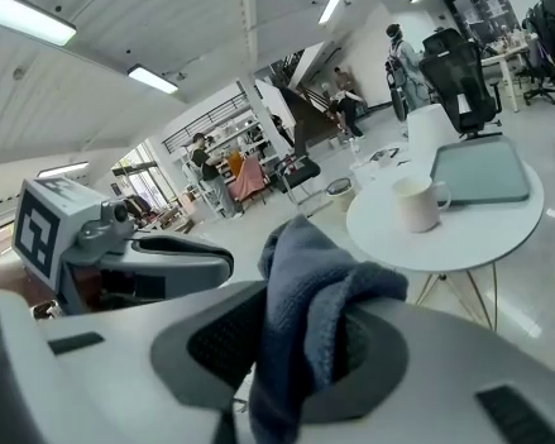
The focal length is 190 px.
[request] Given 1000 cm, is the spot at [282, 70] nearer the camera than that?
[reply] yes
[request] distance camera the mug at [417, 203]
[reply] 29.6 cm
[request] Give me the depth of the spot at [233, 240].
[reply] 261.5 cm
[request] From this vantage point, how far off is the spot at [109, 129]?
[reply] 252.1 cm
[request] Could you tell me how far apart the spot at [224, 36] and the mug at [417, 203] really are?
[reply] 339.1 cm
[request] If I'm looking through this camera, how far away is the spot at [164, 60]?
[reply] 189.7 cm
